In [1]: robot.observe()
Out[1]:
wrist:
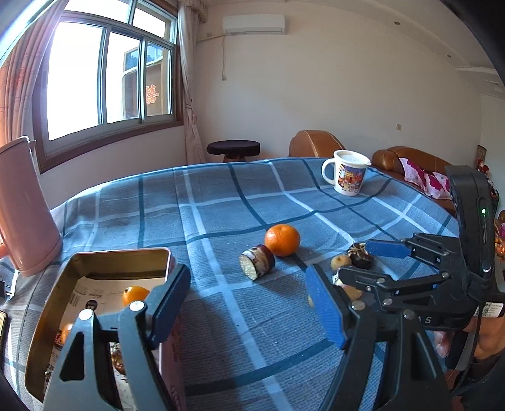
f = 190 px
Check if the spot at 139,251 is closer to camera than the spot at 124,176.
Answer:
Yes.
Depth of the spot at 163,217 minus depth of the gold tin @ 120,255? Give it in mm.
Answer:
143 millimeters.
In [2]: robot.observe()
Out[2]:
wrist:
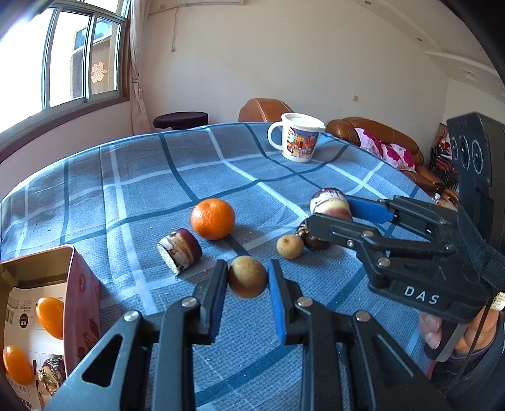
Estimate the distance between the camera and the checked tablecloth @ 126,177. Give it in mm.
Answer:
281 millimeters.
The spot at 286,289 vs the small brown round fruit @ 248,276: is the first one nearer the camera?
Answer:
Yes.
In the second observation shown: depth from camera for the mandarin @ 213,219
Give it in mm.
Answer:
192 millimeters.
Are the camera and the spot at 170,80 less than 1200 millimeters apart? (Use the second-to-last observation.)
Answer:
No.
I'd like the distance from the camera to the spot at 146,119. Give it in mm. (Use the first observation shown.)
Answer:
1492 millimeters.
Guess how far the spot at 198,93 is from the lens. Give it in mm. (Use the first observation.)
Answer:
2146 millimeters.
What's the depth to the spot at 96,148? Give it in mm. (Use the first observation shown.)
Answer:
936 millimeters.
